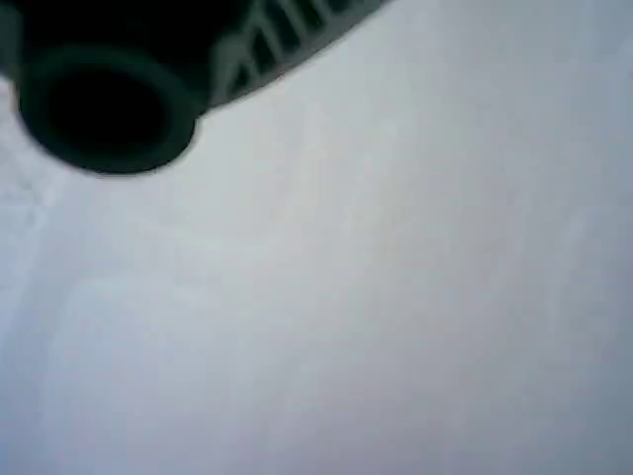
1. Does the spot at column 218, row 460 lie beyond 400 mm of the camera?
No
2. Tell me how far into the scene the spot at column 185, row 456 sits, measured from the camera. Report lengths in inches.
11.2 in
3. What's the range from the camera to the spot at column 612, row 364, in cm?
29.9 cm
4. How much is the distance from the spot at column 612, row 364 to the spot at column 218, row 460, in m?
0.267 m
